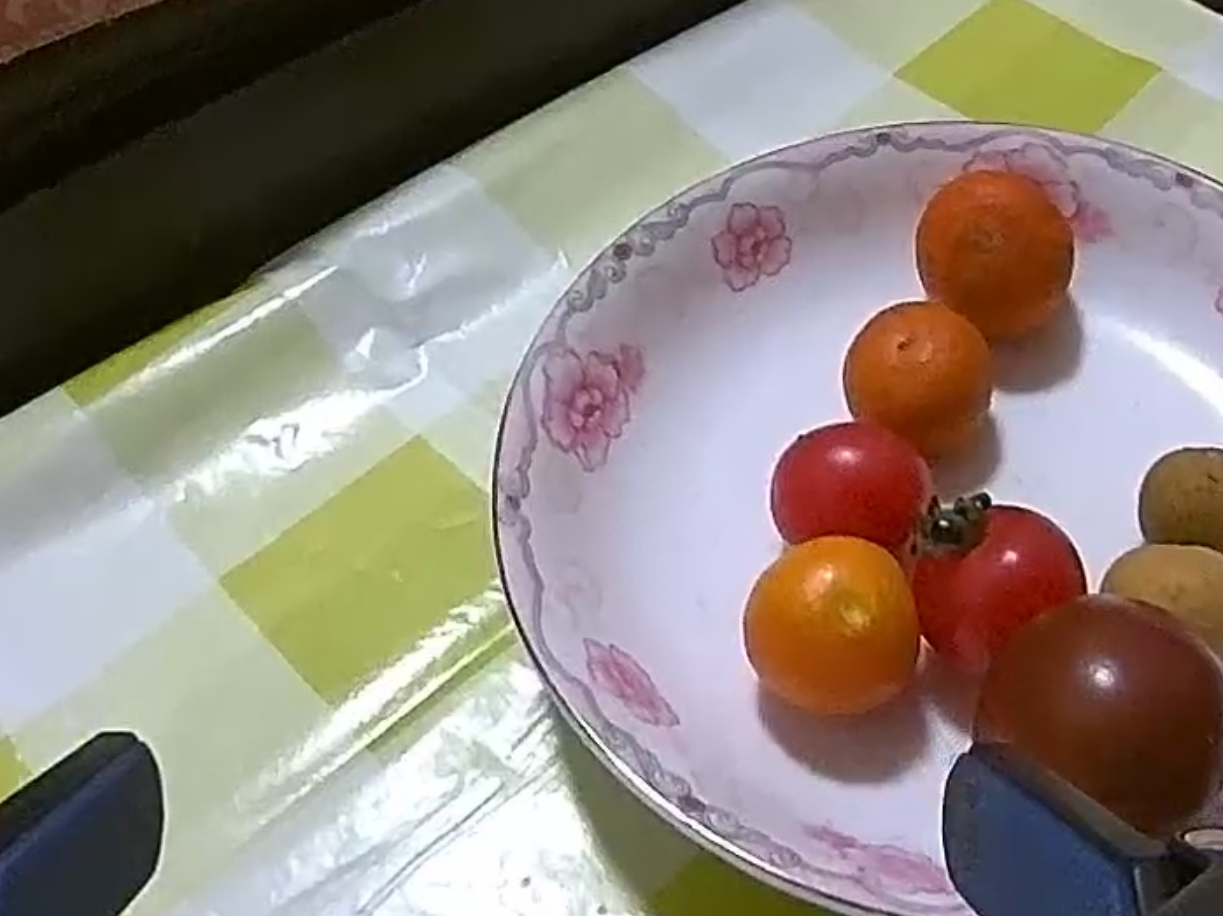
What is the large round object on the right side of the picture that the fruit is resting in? It is a white plate with pink flowers around its rim.
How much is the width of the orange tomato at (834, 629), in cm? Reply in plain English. The width across the orange tomato at (834, 629) works out to 2.9 cm.
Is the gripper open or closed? It is open.
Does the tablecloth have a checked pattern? Yes, it does.
